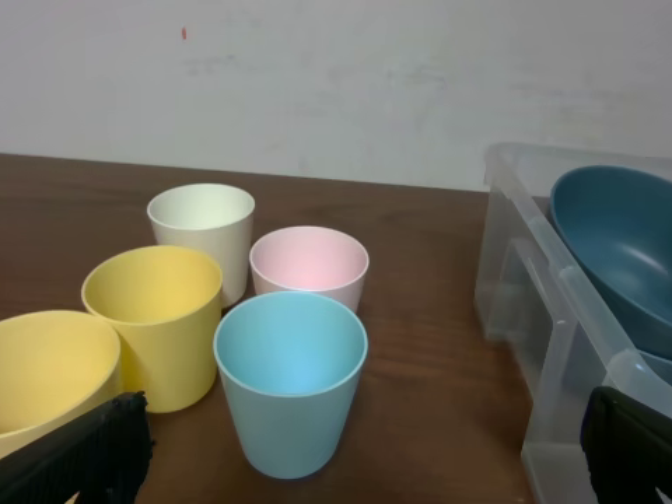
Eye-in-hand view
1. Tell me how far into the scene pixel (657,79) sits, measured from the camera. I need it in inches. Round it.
~20 inches
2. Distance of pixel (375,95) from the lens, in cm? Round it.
~54 centimeters
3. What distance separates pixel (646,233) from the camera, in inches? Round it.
~14 inches
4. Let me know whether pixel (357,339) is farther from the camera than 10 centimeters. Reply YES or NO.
YES
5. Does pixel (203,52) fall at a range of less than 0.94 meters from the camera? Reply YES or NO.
YES
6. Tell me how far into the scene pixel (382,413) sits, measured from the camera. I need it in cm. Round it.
~30 centimeters
